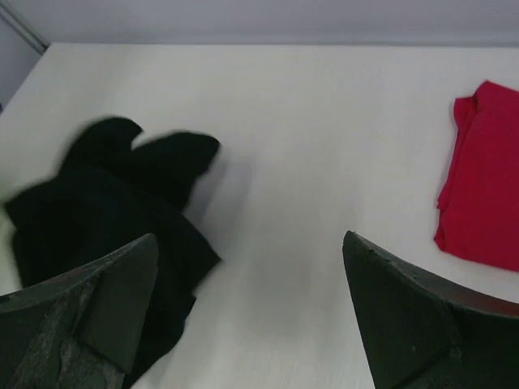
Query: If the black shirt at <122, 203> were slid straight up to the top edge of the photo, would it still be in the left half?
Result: yes
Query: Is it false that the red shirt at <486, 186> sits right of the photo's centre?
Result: no
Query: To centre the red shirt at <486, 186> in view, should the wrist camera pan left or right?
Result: right
